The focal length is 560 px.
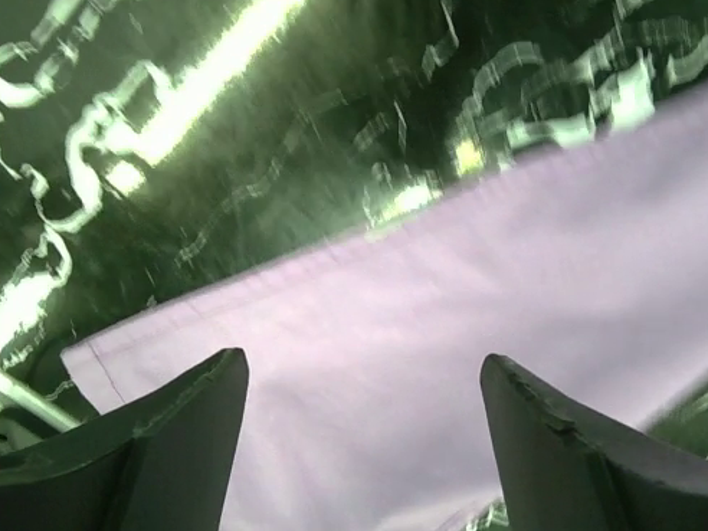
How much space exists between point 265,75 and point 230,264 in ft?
0.273

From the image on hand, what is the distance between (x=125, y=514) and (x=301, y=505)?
21.3 centimetres

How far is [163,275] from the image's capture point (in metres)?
0.260

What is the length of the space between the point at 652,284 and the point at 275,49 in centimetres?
18.2

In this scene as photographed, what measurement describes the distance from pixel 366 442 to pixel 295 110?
0.509 ft

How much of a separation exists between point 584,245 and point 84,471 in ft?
0.710

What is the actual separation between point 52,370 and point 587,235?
26.5cm

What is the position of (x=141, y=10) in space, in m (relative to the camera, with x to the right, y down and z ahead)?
(-0.079, -0.095, 0.216)

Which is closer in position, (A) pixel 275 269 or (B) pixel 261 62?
(B) pixel 261 62

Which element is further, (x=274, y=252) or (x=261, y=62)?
(x=274, y=252)

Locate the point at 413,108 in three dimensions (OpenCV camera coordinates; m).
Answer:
(0.024, -0.062, 0.225)

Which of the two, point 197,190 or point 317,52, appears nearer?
point 317,52

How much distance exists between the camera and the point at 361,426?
26.7cm

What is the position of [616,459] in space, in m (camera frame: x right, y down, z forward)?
(0.038, 0.028, 0.077)

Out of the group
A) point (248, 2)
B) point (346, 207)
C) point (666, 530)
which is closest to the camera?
point (666, 530)

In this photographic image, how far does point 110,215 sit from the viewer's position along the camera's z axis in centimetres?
25.0

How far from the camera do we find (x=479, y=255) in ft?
0.806

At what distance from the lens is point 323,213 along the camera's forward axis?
244 mm

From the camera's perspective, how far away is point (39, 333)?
27.6cm

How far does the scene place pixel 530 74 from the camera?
0.715 feet

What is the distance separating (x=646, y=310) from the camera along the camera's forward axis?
23.6 centimetres

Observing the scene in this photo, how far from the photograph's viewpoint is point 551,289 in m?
0.245

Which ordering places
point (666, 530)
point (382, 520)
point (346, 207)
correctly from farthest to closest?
point (382, 520)
point (346, 207)
point (666, 530)
